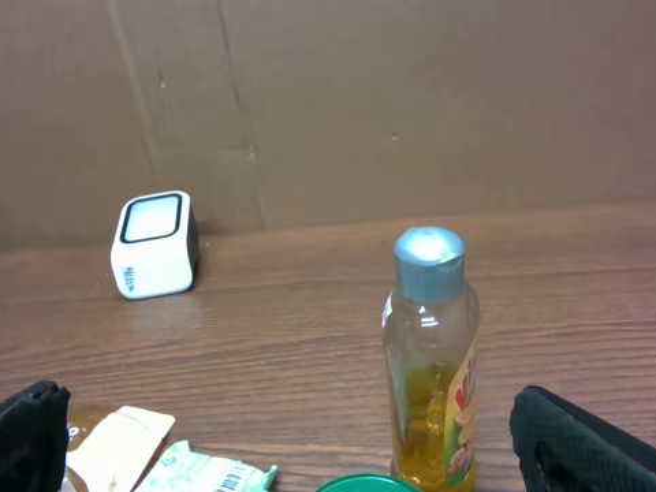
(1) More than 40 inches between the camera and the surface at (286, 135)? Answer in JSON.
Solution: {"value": false}
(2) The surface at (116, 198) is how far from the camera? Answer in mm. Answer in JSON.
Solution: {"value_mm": 656}
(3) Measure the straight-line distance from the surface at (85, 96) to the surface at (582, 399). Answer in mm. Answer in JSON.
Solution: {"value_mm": 660}
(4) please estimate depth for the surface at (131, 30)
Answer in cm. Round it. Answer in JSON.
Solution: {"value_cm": 55}
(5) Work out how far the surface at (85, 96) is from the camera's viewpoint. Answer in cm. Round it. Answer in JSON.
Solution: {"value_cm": 59}
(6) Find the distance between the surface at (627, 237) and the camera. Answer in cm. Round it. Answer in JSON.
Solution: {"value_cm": 50}
